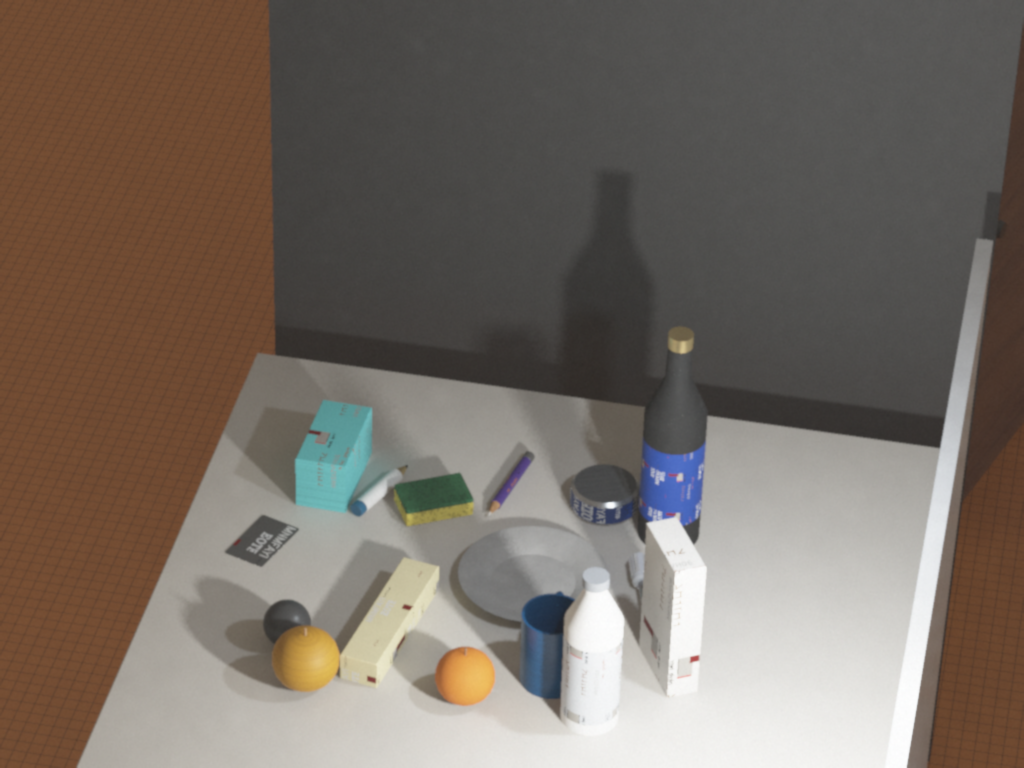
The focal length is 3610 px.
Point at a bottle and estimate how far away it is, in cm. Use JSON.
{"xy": [592, 658], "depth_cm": 405.4}
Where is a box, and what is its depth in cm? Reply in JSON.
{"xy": [672, 607], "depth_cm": 409.9}
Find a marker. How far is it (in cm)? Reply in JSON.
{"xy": [511, 481], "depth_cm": 447.4}
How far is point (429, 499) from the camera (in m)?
4.42
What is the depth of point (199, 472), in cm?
553.9
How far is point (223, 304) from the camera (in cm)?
589.4
